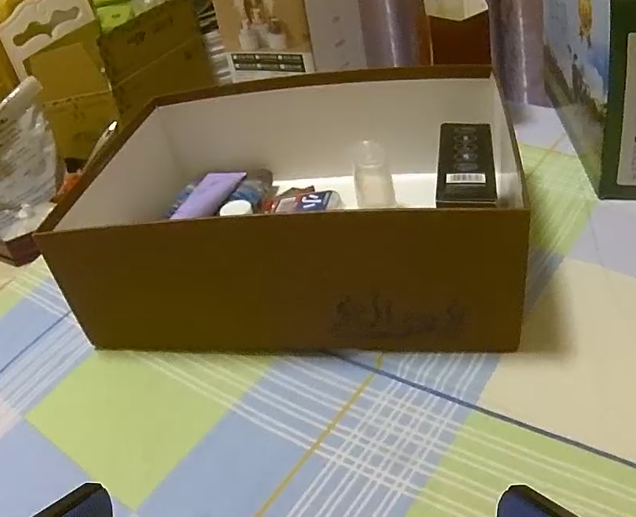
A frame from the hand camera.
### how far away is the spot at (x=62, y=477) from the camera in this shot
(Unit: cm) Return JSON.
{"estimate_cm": 36.2}

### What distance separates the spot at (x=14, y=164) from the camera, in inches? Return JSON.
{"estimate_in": 47.6}

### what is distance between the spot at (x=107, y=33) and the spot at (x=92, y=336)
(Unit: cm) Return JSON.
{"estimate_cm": 97.8}

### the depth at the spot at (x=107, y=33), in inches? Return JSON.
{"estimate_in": 47.1}

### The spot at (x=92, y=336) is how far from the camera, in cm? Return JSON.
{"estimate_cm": 45.5}

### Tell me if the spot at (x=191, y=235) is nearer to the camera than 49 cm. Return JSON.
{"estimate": true}

